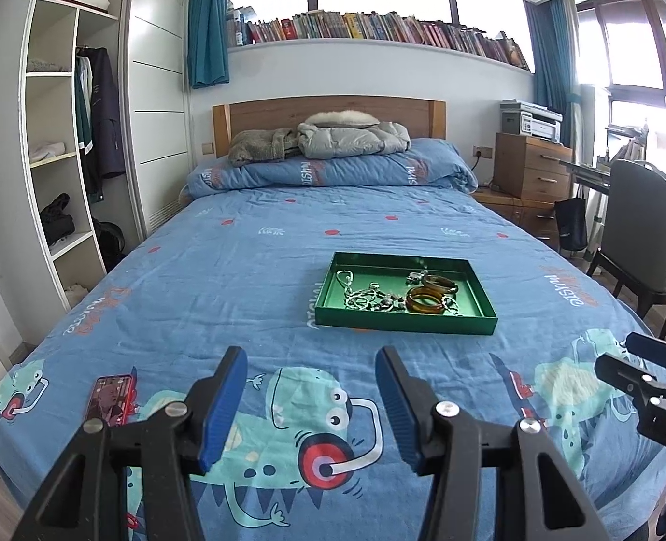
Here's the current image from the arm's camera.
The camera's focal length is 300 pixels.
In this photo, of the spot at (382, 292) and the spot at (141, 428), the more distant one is the spot at (382, 292).
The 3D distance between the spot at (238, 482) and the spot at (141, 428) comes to 0.253 m.
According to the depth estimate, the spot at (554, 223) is 1.693 m from the camera.
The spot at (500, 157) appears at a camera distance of 1.818 m.
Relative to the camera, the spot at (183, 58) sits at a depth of 1.500 m.
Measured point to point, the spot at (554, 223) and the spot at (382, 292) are 1.948 m apart.
